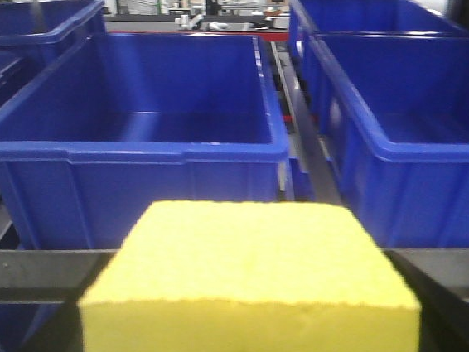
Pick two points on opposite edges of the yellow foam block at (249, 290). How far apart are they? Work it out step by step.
Physical span ≈ 6.2 cm
Edge pixels: (86, 290), (411, 290)
Apparent span = 411 - 86 = 325 px
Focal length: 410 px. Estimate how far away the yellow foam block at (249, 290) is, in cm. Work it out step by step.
Depth = focal length * physical span / apparent span = 410 * 6.2 / 325 = 7.8 cm
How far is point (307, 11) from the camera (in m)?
1.236
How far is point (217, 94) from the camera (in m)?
0.922
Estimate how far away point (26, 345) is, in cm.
7.9
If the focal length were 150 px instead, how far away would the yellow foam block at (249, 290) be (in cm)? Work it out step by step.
Depth = focal length * physical span / apparent span = 150 * 6.2 / 325 = 2.9 cm
